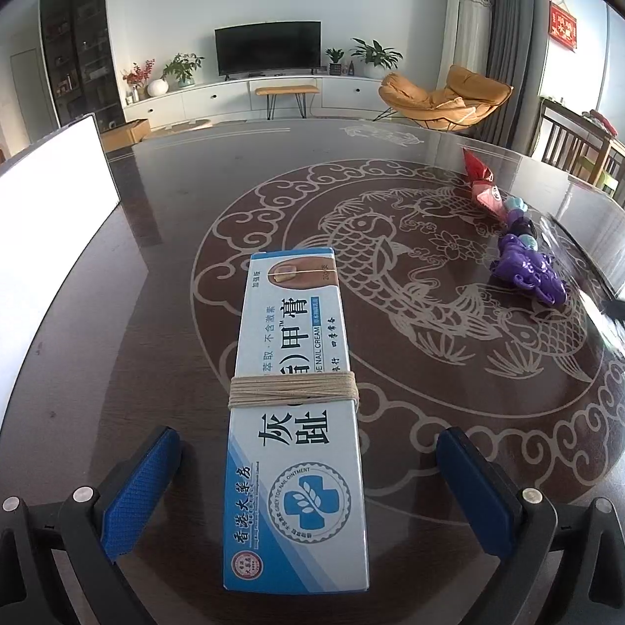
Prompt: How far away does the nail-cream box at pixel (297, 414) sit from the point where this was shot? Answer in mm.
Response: About 93 mm from the camera.

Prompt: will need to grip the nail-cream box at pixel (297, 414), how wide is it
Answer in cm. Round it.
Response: Maybe 4 cm.

